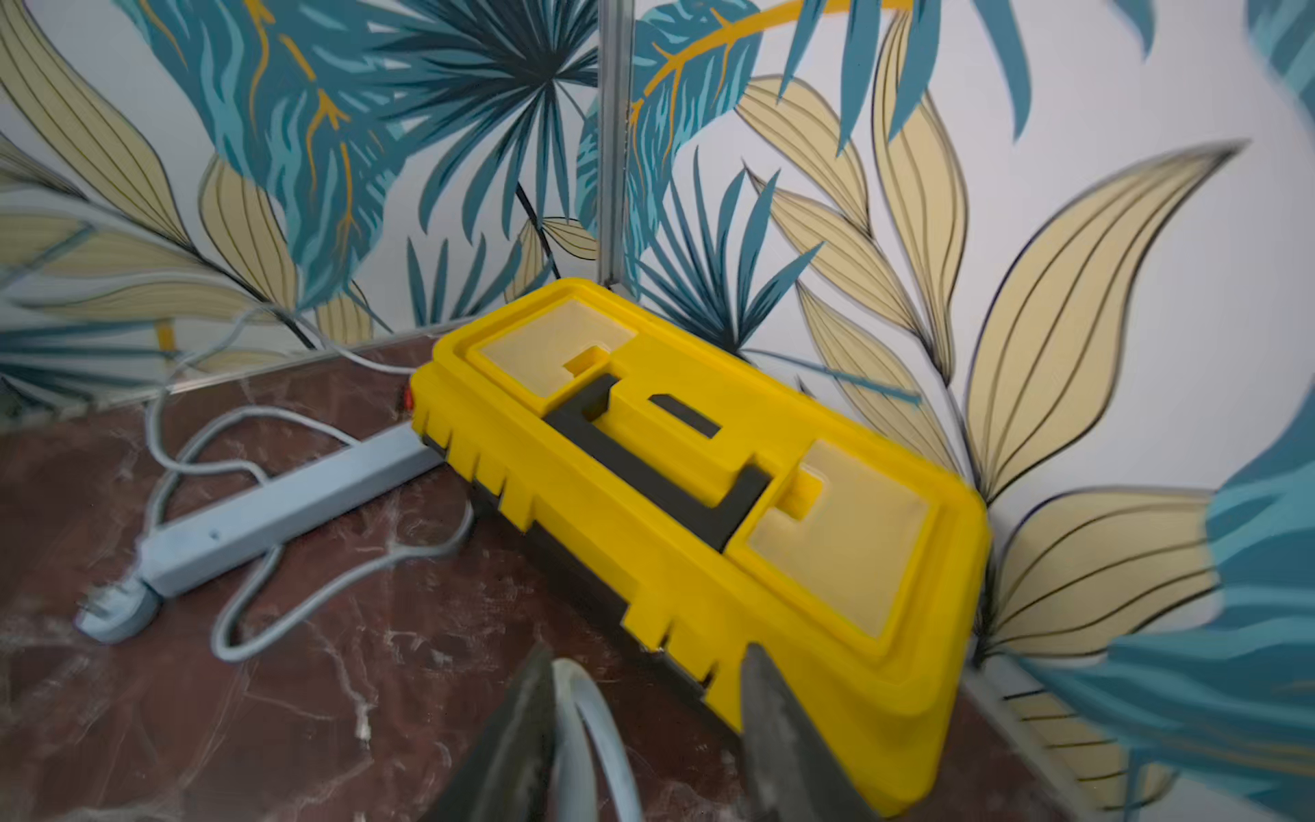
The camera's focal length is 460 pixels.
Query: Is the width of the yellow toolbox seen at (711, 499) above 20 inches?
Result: no
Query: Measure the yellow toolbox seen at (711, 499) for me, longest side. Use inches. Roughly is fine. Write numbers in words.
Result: thirteen inches
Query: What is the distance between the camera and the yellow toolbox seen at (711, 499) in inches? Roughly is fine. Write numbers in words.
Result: ten inches
